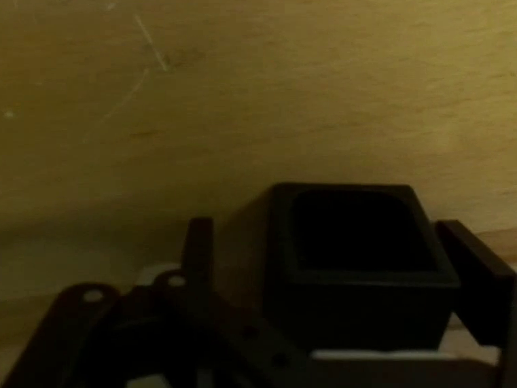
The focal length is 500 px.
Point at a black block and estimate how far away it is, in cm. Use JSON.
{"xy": [361, 282], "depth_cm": 12.6}
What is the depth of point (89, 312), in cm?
10.4
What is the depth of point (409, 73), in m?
0.139
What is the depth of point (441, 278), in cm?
12.8
